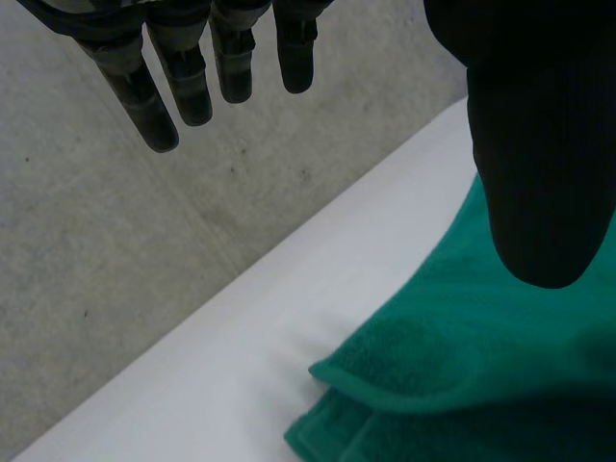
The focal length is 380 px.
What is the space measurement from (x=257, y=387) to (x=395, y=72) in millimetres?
708

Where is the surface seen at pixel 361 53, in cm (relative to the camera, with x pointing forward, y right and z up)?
(76.9, 10.7, 37.0)

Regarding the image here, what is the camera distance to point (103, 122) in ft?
1.828

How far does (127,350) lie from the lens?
1.857 feet

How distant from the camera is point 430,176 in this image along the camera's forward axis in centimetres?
59.5

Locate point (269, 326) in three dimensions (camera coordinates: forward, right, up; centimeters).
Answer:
(43.6, -4.5, -10.7)

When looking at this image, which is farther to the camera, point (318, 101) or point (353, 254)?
point (318, 101)

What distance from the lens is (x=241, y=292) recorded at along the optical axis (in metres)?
0.572

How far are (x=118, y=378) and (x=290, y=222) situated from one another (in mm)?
365

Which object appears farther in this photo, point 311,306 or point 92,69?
point 92,69

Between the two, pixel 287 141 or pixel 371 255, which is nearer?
pixel 371 255

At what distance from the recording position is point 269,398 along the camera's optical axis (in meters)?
0.333

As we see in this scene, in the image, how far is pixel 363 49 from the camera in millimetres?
771

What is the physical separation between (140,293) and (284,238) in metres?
0.254

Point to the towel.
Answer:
[452, 386]

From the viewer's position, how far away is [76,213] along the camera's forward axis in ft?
1.771

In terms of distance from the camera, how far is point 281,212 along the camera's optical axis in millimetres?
685

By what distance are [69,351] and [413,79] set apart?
32.38 inches
